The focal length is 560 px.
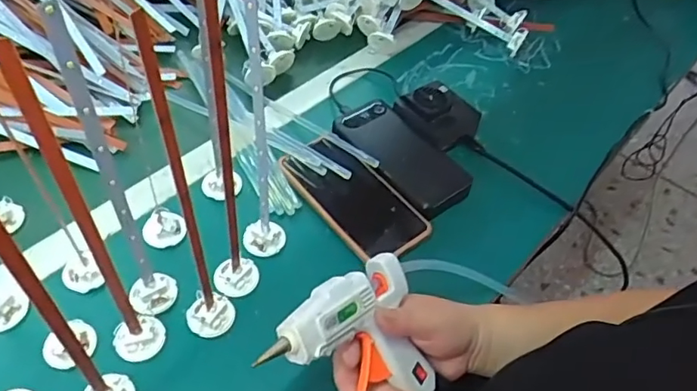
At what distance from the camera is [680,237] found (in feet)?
4.61

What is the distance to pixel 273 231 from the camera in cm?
52.3

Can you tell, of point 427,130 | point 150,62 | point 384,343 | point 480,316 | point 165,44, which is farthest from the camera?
point 165,44

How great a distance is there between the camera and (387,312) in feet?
1.26

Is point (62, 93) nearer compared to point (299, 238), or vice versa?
point (299, 238)

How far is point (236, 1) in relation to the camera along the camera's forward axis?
710mm

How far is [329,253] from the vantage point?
54.1 centimetres

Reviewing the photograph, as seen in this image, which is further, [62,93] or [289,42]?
[289,42]

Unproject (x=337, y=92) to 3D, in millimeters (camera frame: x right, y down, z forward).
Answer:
(-13, -125, 677)

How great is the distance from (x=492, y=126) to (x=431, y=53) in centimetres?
15.4

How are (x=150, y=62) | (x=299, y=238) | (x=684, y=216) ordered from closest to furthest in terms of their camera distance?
(x=150, y=62), (x=299, y=238), (x=684, y=216)

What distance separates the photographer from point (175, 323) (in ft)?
1.55

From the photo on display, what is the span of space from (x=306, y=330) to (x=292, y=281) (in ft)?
0.56

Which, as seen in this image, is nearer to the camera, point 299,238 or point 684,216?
point 299,238

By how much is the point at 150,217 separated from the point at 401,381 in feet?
0.92

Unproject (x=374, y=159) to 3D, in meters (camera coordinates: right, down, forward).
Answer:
(0.027, -0.037, 0.576)

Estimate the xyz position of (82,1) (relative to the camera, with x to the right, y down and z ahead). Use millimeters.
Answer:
(-333, -244, 700)

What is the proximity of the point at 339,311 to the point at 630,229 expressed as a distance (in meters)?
1.29

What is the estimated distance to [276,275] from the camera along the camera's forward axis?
51.5 cm

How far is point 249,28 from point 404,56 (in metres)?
0.20

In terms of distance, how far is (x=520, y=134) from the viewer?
0.65m

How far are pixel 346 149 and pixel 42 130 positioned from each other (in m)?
0.35

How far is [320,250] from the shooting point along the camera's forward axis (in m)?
0.54
